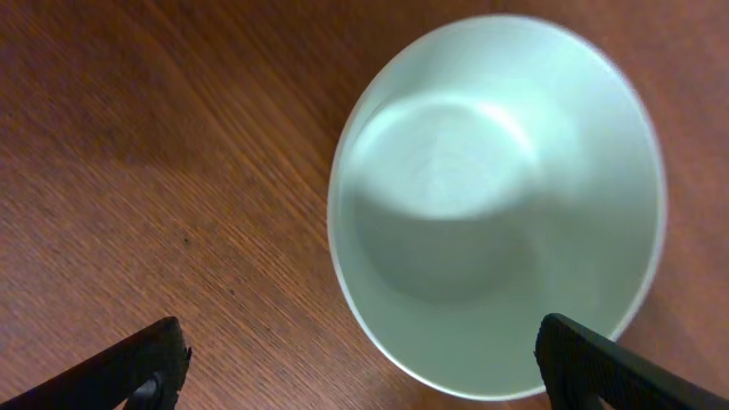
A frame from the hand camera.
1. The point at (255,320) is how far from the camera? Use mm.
Depth: 147 mm.
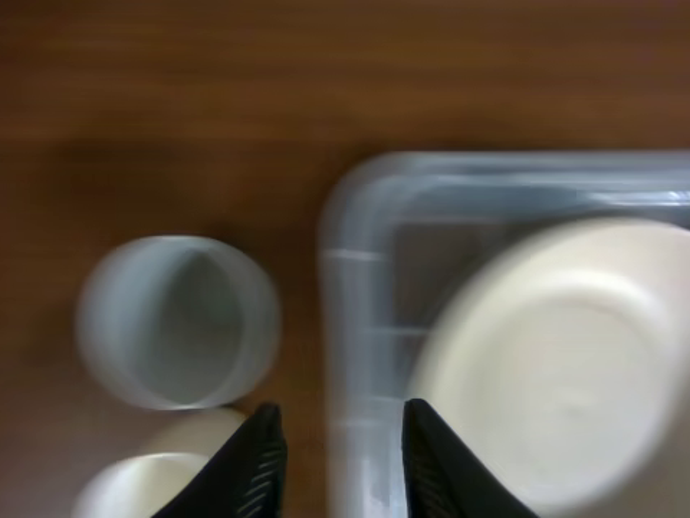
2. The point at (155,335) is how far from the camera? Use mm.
Depth: 256 mm.
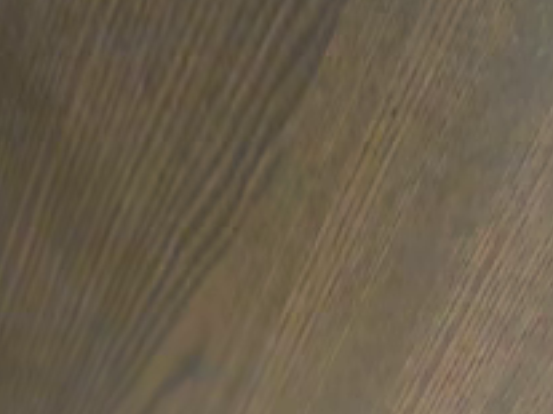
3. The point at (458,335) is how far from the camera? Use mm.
Depth: 292 mm.
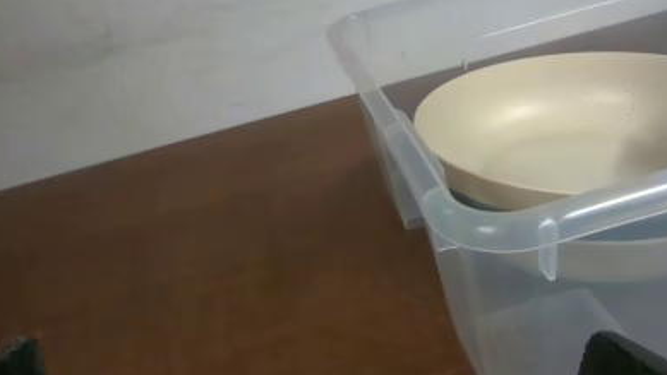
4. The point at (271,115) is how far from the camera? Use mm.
Depth: 626 mm.
